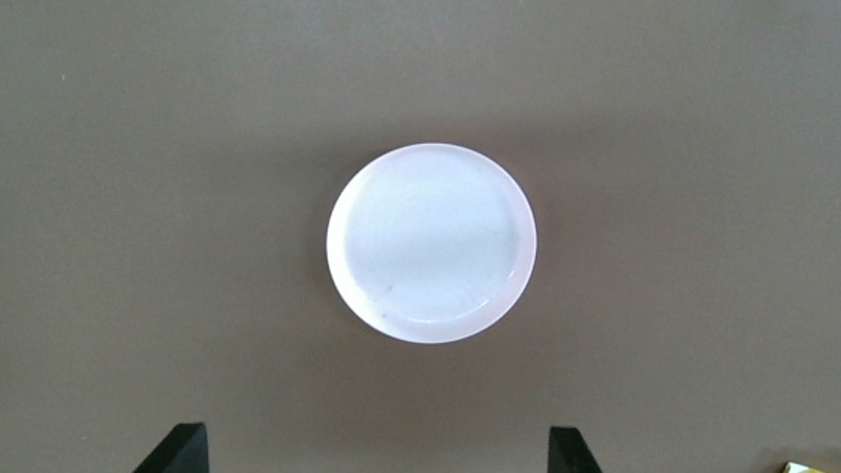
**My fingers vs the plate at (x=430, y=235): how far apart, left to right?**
2.1 cm to the right

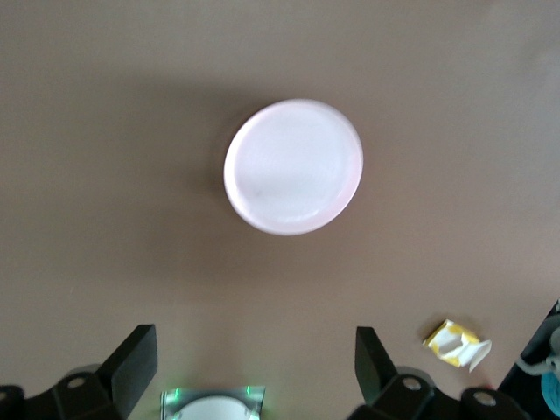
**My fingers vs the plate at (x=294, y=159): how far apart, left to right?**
3.0 cm to the right

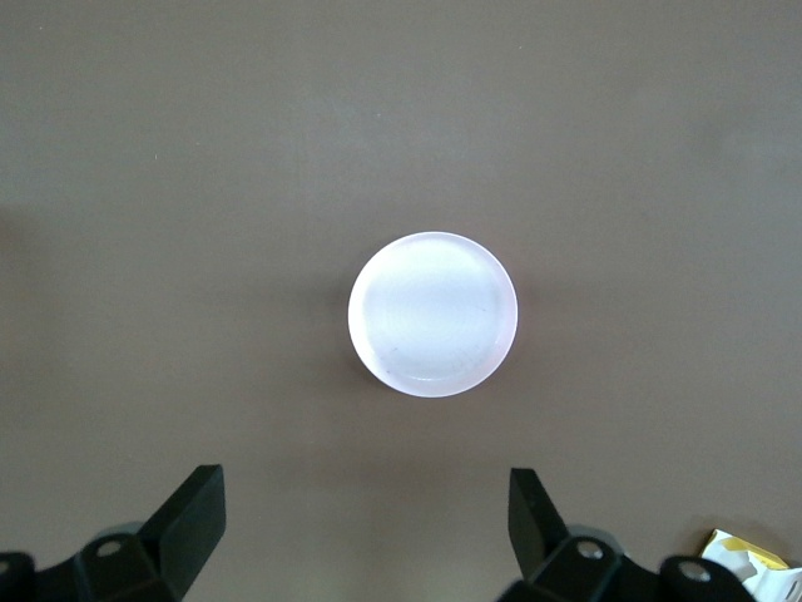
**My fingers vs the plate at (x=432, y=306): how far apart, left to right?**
4.7 cm to the right

